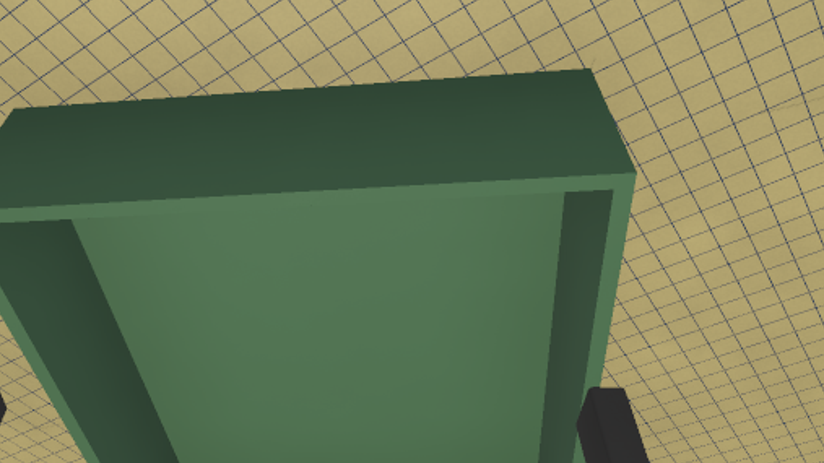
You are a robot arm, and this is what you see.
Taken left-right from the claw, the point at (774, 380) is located 159 millimeters to the right.
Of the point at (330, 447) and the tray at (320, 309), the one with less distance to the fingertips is the tray.
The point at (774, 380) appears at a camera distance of 257 millimeters.
